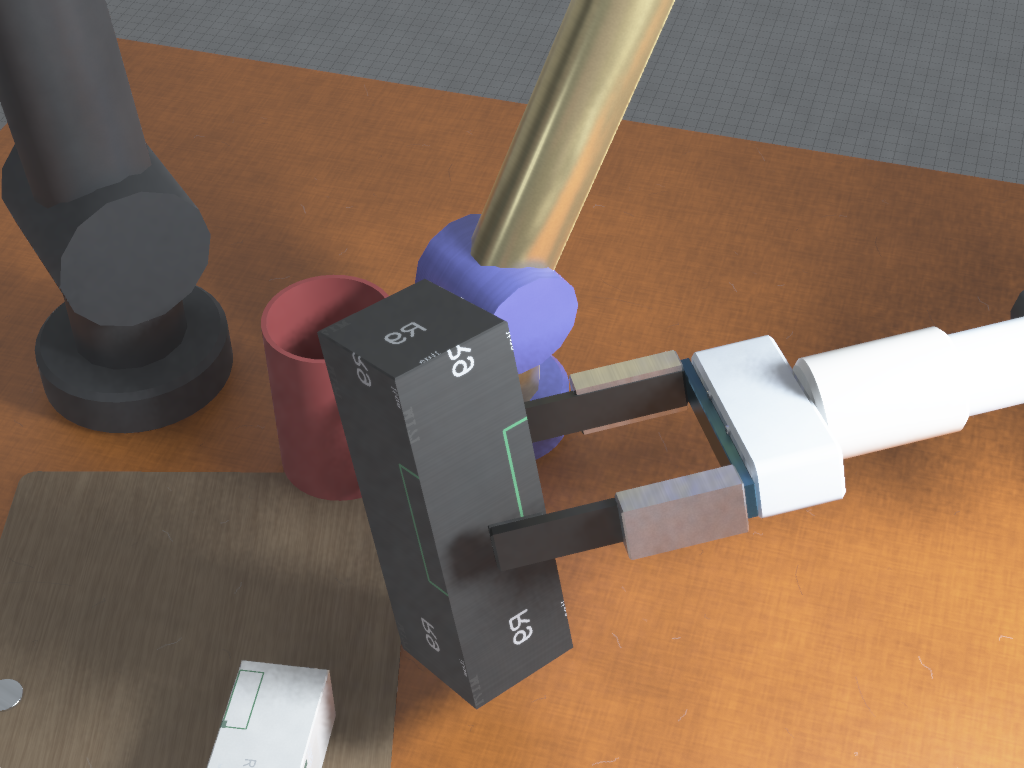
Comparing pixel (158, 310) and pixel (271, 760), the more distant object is pixel (158, 310).
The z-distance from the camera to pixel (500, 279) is 953 mm.
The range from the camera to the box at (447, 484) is 778 mm.
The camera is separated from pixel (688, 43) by 2631 mm.
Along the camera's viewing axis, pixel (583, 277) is 1169 mm out.
